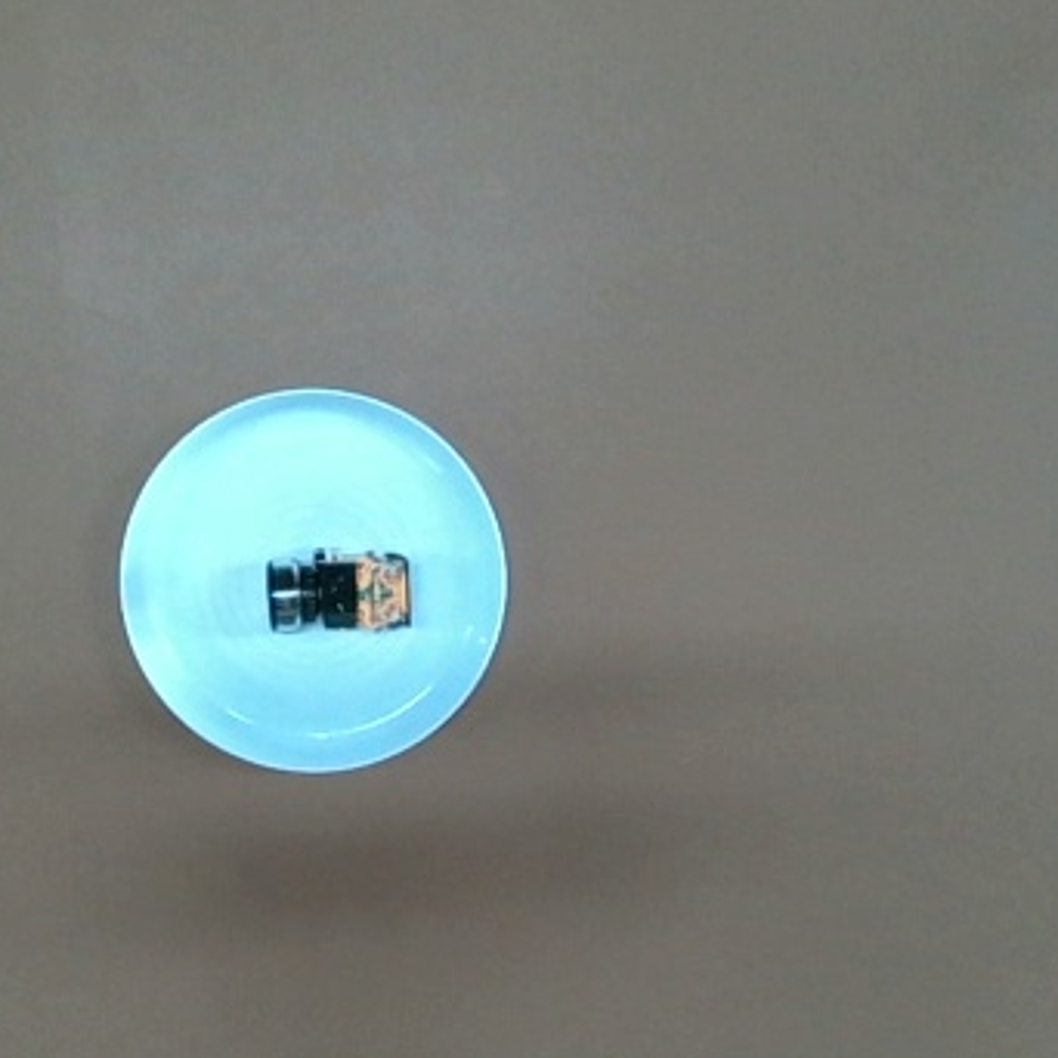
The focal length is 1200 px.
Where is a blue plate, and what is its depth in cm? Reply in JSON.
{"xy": [295, 471], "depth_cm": 58.0}
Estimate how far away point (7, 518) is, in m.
0.58
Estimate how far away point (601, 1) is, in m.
0.54
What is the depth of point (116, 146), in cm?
55.0
